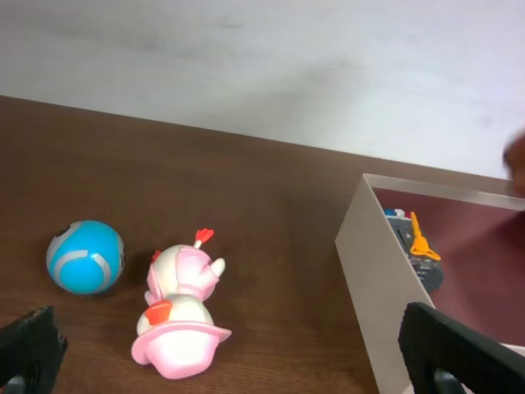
The horizontal and vertical correction to target the pink-and-white toy is 3.5 centimeters left and 10.9 centimeters down.
The gap from the gripper tips to the blue ball is around 20.3 centimeters.
Counting only the direction the gripper points, the pink-and-white toy is ahead of the jaw tips by 9.4 centimeters.
